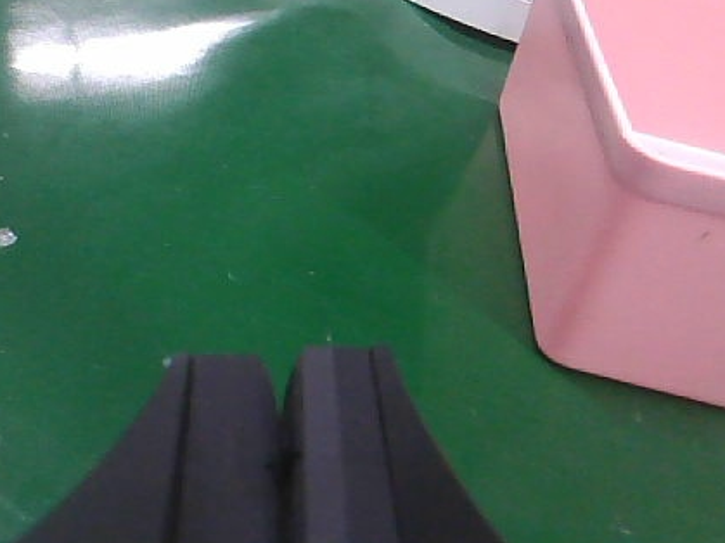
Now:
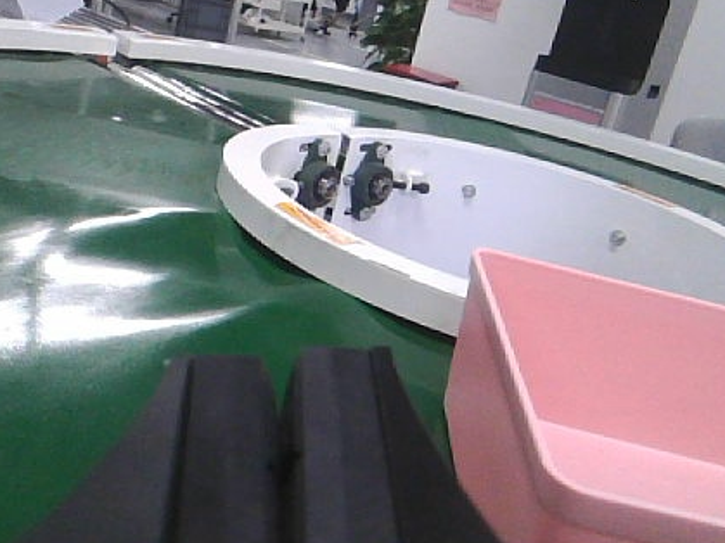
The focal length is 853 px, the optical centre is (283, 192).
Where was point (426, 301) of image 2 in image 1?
[487, 4]
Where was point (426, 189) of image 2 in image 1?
out of view
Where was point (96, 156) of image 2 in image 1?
out of view
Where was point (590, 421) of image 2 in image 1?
[655, 124]
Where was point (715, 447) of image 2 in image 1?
out of view
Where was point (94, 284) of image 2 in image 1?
out of view
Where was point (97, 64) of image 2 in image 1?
out of view
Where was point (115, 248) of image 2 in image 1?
out of view
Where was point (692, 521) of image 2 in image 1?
out of view
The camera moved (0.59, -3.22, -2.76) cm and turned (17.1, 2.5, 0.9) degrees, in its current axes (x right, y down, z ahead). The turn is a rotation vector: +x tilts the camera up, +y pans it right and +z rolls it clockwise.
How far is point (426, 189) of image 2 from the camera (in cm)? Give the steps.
Match in image 1: out of view, so can't triangulate
Depth ≈ 114.4 cm
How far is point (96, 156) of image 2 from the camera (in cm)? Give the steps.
Match in image 1: out of view, so can't triangulate
Depth ≈ 85.7 cm
